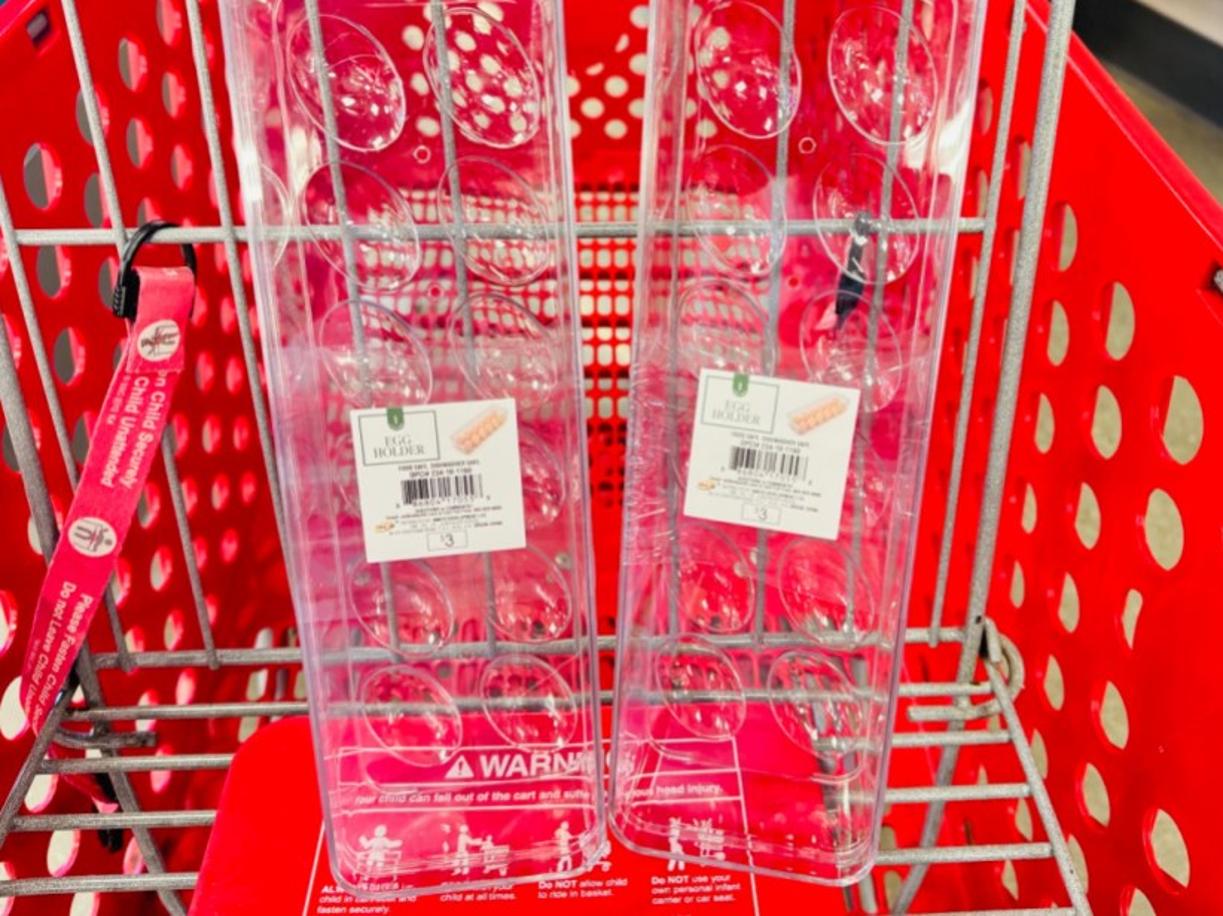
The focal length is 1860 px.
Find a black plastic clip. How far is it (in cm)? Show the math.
Position in the image: (854, 268)
Opposite edges: (839, 329), (866, 213)
Apparent size = sqrt((866 - 839)**2 + (329 - 213)**2) = 119 px
Physical size ~ 4.4 cm
Depth = focal length * physical size / apparent size = 1860 * 4.4 / 119 = 68.8 cm
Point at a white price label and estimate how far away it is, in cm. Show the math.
Position in the image: (439, 479)
Opposite edges: (359, 485), (521, 473)
Apparent size = sqrt((521 - 359)**2 + (485 - 473)**2) = 162 px
Physical size ~ 5.9 cm
Depth = focal length * physical size / apparent size = 1860 * 5.9 / 162 = 67.7 cm
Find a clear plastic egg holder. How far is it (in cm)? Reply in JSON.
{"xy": [424, 321], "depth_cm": 69.9}
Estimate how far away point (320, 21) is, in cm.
64.0
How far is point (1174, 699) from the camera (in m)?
0.693
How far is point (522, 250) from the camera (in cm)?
67.6
